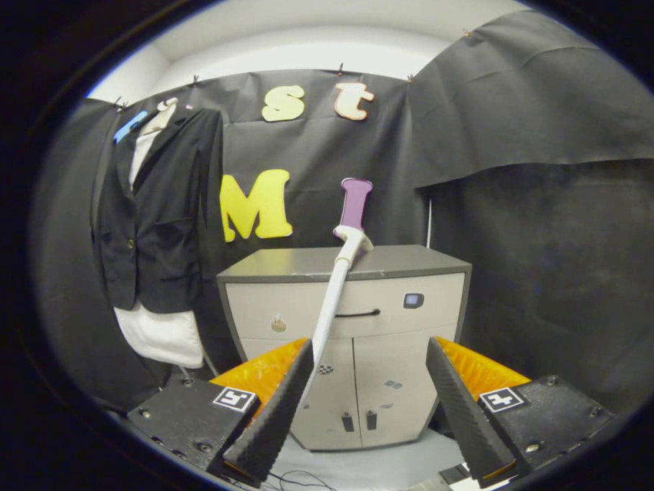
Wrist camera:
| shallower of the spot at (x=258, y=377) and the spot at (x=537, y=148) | the spot at (x=258, y=377) |
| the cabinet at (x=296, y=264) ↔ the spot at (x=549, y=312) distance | 65 cm |
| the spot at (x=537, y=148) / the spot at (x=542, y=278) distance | 40 cm |
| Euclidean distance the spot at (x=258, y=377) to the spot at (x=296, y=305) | 33 cm |
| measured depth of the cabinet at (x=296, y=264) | 49 cm |
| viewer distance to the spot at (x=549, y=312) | 35 cm |
